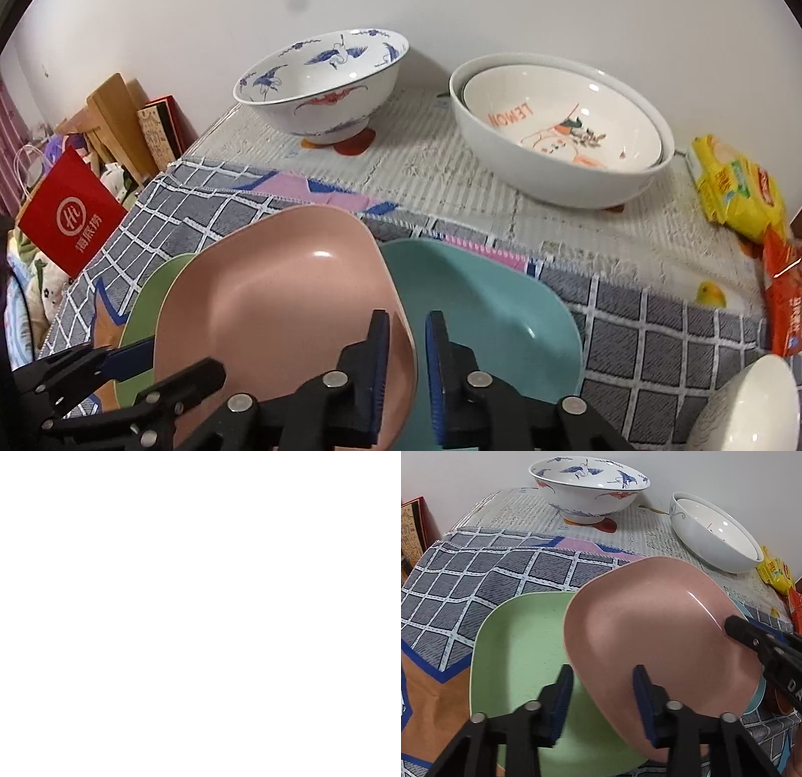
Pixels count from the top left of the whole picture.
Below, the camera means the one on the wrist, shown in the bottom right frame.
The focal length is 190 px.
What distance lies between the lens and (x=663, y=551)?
0.262m

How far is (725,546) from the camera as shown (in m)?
0.201

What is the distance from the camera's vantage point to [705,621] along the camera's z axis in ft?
0.481

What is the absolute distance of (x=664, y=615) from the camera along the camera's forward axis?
0.145 m

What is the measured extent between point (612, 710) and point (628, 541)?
0.227m

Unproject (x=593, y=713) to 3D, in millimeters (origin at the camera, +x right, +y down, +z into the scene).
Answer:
(-6, 73, 125)

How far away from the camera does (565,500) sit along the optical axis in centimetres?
19.8

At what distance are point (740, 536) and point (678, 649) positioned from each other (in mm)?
332

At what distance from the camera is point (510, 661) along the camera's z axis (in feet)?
0.449

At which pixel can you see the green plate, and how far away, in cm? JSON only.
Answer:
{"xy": [520, 654], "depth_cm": 14.2}

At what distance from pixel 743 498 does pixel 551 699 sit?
497 millimetres

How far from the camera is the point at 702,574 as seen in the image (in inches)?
5.85

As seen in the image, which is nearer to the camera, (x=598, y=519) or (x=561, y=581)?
(x=561, y=581)

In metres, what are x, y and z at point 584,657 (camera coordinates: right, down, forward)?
(-0.010, 0.026, 0.114)

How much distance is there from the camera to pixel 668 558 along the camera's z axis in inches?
6.01

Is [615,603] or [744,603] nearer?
[615,603]

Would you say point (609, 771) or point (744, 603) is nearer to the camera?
point (609, 771)
